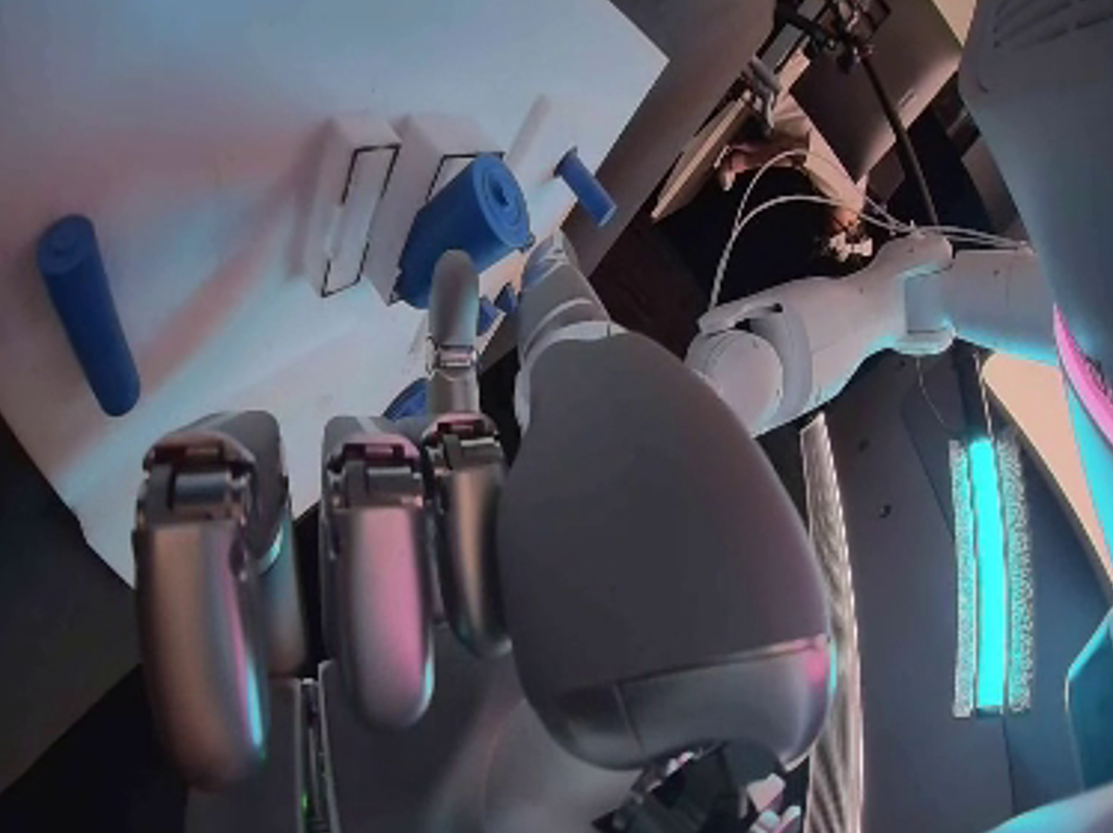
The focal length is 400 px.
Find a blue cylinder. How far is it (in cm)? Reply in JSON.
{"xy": [480, 212], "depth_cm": 13.3}
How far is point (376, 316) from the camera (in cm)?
20.5
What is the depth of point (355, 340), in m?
0.202
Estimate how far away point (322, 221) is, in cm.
11.7
